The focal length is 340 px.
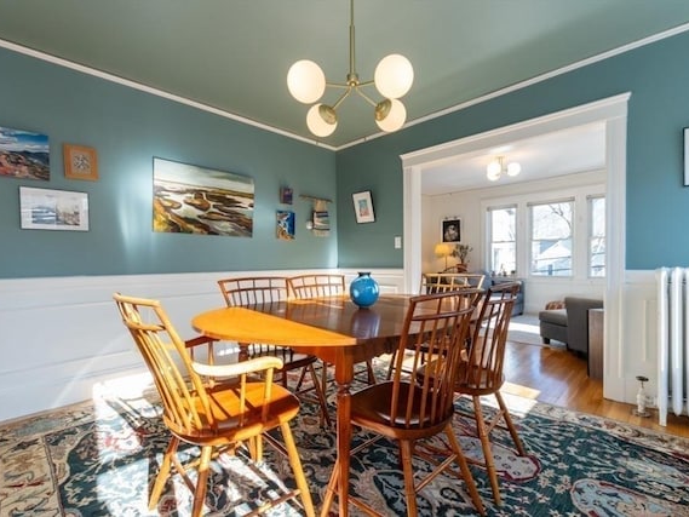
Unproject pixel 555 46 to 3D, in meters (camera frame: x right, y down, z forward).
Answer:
(1.45, -1.46, 2.31)

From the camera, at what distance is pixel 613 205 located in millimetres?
2365

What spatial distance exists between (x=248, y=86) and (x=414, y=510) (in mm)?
3077

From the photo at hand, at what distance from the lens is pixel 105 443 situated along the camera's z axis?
6.32 feet

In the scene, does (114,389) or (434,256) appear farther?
(434,256)

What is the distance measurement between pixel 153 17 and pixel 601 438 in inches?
140

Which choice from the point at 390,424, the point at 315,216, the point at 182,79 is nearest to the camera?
the point at 390,424

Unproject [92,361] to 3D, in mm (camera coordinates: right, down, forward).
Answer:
(-1889, 774, 2641)

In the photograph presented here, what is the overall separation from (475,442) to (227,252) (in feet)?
8.82

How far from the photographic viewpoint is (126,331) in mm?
2820

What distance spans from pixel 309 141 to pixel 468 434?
3.47 metres

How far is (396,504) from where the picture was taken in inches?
55.6

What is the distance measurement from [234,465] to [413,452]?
2.89 ft

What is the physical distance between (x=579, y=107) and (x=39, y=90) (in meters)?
3.89

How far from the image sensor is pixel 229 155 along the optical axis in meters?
3.47

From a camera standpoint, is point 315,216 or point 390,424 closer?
point 390,424

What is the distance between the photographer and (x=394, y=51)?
2.37 meters

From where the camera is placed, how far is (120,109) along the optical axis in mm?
2808

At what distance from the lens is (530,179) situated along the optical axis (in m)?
5.99

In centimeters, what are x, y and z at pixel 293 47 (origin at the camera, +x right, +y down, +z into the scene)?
(-34, -144, 236)

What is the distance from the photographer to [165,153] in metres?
3.04

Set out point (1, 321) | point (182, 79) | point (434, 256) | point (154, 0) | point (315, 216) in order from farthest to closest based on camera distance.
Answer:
point (434, 256)
point (315, 216)
point (182, 79)
point (1, 321)
point (154, 0)

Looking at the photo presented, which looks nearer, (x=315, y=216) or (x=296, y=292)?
(x=296, y=292)
